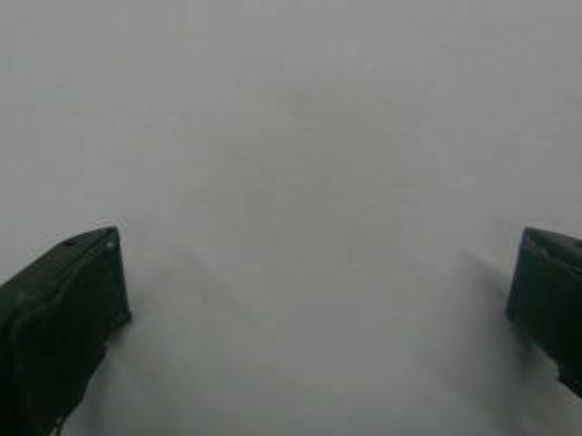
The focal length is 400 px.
### How far back from the lens is the point at x=522, y=380? (in mm)
about 113 mm

### What is the depth value of the point at x=97, y=106? (in mm)
about 143 mm

### What's the z-distance of the point at x=542, y=244 from the camera? (in mm)
about 85 mm

### Say the depth of the point at x=126, y=213. (in mm)
about 128 mm

